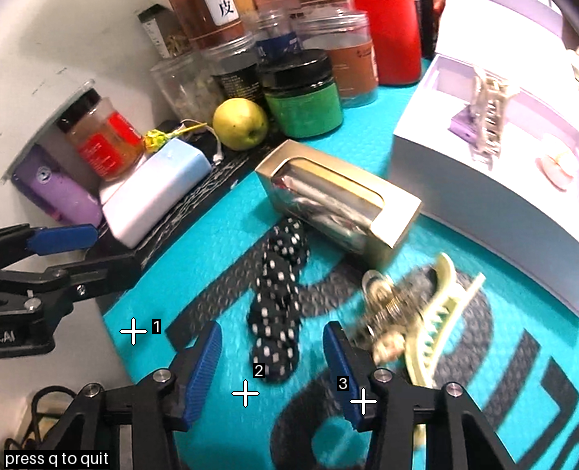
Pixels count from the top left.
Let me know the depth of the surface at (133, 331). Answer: roughly 16.6 centimeters
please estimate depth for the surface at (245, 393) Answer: roughly 12.8 centimeters
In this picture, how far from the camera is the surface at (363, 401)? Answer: roughly 6.0 centimeters
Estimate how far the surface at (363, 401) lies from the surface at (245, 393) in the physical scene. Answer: roughly 9.5 centimeters
